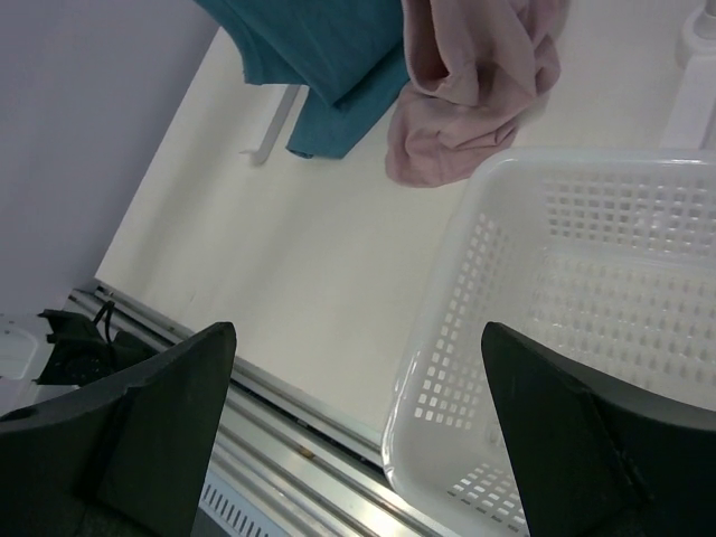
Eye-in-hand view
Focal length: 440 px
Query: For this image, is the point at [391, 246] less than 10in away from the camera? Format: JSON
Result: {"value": false}
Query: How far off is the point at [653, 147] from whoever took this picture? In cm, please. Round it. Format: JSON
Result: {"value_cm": 38}
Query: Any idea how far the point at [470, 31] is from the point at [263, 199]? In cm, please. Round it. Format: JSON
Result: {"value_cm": 37}
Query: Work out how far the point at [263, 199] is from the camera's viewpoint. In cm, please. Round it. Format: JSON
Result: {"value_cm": 61}
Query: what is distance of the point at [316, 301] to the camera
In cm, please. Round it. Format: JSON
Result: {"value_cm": 51}
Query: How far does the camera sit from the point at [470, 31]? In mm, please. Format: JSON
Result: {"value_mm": 334}
